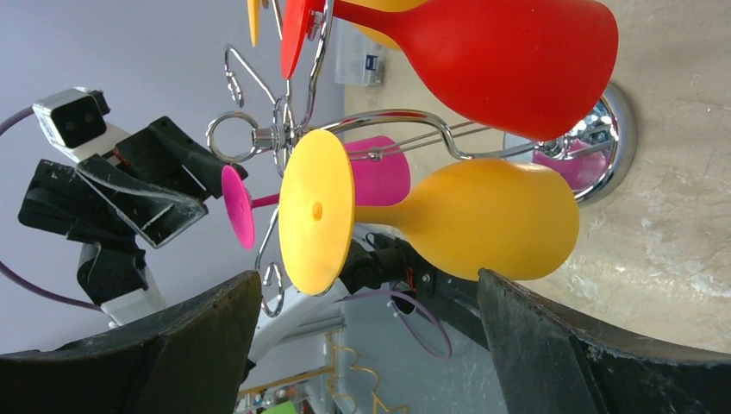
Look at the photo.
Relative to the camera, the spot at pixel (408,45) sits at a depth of 19.2 centimetres.
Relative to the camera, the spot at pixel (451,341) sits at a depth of 62.2 centimetres.
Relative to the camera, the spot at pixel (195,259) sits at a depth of 81.5 centimetres.
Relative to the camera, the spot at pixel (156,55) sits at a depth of 70.3 centimetres.
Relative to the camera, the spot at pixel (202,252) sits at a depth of 81.8 centimetres.
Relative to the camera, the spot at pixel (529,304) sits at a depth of 10.0 centimetres.
